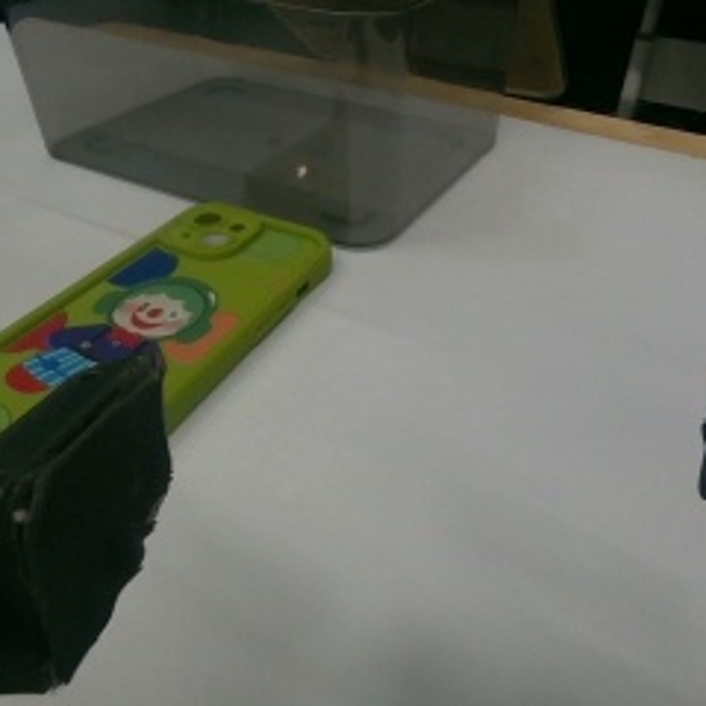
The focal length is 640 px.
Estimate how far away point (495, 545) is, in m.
0.176
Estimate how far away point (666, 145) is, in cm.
44.0
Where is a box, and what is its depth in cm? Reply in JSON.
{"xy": [263, 107], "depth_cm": 26.9}
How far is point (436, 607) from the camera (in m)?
0.162
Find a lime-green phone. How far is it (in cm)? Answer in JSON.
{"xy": [189, 295], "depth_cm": 24.5}
